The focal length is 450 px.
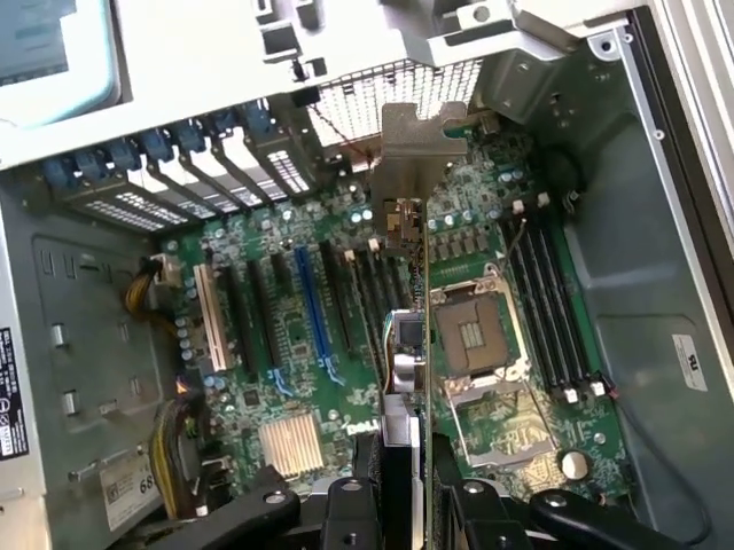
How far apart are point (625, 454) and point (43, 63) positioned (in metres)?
0.578

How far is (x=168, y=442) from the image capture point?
11.10 inches

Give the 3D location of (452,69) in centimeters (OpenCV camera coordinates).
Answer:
(5.1, -12.5, 26.6)

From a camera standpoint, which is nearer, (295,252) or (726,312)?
(726,312)

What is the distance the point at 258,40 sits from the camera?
366 mm

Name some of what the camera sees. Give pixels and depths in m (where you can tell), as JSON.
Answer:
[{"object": "empty CPU socket", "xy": [470, 332], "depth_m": 0.354}, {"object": "motherboard", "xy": [287, 344], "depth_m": 0.364}, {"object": "gpu", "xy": [407, 344]}]

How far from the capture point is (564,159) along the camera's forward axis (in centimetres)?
32.4

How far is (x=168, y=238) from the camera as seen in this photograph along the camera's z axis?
380 millimetres

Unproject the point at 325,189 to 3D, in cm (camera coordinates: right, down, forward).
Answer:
(-3.4, -7.6, 37.6)

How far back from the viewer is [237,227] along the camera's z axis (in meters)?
0.378

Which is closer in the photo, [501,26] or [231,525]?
[231,525]

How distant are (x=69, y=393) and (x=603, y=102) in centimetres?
33.8

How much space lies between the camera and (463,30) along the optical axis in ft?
0.778

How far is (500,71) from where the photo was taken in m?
0.275

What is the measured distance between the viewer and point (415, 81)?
0.265m

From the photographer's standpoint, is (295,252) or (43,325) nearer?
(43,325)

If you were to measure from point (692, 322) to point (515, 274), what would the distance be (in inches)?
5.46

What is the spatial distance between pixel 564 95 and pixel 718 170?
0.105 meters
